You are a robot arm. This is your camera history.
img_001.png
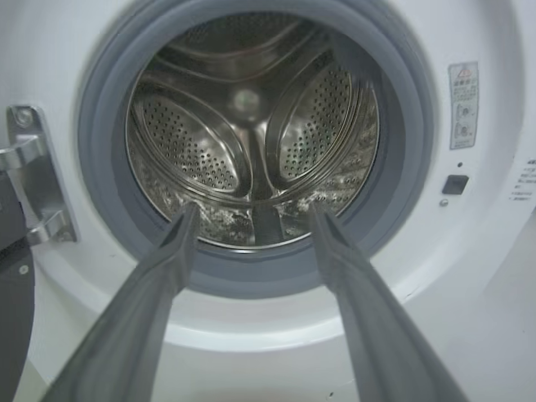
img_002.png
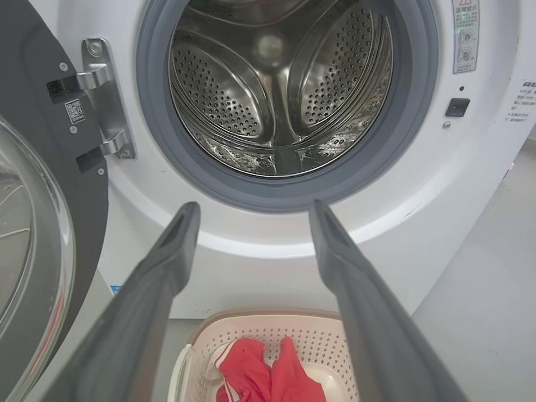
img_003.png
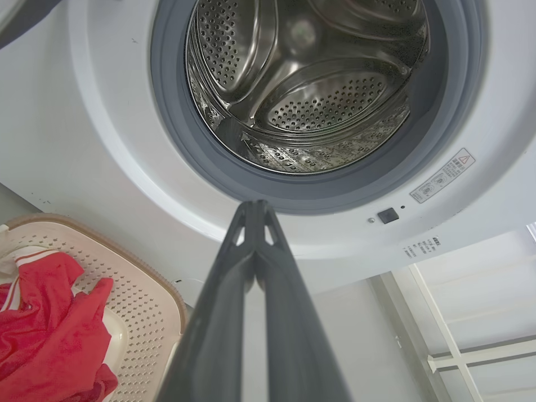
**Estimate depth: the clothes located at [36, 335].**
Looks like 34.2 cm.

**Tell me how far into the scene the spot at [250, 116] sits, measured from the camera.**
About 75.6 cm.

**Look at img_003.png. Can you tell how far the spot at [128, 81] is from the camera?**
I'd say 31.8 cm.

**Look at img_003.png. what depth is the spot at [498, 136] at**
The camera is 30.7 cm from the spot at [498, 136].

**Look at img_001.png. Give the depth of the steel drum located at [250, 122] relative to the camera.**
Roughly 64.4 cm.

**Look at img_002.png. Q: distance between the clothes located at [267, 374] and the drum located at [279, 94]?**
About 61.6 cm.

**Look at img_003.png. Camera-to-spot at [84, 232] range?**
I'd say 39.5 cm.

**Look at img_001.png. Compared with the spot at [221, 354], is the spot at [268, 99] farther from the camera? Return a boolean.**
True

